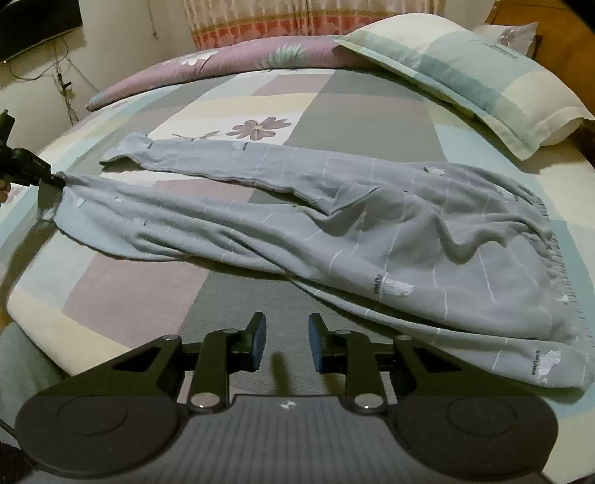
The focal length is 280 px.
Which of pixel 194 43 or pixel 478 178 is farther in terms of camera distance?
pixel 194 43

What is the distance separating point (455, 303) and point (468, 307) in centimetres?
1.3

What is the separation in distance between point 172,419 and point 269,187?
28.7cm

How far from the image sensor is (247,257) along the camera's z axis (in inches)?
9.50

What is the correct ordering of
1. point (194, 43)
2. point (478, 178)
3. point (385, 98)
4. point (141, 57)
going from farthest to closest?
1. point (194, 43)
2. point (141, 57)
3. point (385, 98)
4. point (478, 178)

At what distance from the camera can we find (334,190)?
26.4cm

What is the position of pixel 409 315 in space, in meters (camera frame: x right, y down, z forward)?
(0.089, 0.045, 0.191)

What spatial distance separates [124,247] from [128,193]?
0.102 metres

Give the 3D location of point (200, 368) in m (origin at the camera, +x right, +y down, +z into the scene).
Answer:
(-0.025, 0.032, 0.071)

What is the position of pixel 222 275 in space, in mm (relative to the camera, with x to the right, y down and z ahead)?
(-61, 18, 242)

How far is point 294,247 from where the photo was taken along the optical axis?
227mm

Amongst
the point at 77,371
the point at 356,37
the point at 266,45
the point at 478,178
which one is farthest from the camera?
the point at 266,45

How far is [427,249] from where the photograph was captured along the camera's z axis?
20.1 cm

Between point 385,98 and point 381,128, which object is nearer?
point 381,128

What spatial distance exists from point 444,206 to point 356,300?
14.1cm

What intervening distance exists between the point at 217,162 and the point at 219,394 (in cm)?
37.3

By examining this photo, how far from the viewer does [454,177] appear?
0.276m

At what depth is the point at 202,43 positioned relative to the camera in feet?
6.664

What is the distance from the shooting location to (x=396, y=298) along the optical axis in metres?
0.187

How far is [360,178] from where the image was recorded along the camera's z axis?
0.267 meters

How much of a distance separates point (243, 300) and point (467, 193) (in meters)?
0.251

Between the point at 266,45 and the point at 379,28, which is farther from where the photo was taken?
the point at 266,45

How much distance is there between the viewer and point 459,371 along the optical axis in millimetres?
63
